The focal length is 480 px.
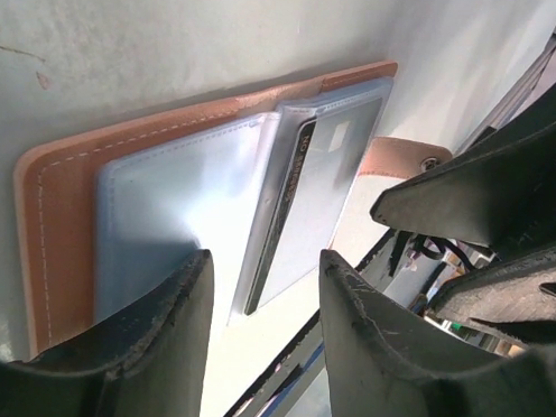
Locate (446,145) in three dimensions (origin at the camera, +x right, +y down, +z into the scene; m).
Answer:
(0.138, -0.052, 0.395)

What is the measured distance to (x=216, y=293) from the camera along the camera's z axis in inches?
6.55

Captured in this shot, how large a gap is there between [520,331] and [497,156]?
71 millimetres

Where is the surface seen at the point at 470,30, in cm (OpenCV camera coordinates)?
(11.1, -10.3, 27.7)

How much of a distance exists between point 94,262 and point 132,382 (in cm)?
5.5

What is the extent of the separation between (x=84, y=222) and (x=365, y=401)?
65mm

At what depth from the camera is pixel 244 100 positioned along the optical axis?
127mm

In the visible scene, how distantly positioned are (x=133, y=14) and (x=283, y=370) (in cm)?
29.6

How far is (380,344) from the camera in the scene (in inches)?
2.95

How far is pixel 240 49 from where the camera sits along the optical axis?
120 millimetres

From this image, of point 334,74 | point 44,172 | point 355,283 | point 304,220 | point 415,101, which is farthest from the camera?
point 415,101

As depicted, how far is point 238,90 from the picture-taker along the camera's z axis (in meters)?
0.127

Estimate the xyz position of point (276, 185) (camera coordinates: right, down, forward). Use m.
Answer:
(-0.001, -0.008, 0.158)

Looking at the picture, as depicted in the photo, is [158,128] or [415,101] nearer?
[158,128]

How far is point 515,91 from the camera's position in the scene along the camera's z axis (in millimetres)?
558

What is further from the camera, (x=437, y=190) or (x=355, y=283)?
(x=437, y=190)

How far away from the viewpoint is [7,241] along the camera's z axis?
0.092 meters

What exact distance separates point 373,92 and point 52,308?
0.127m

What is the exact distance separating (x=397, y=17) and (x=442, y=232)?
97mm

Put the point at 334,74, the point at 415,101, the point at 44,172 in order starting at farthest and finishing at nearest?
the point at 415,101
the point at 334,74
the point at 44,172

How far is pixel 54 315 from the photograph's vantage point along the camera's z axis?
0.354ft

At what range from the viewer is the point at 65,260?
10.1 cm

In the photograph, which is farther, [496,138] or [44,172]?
[496,138]
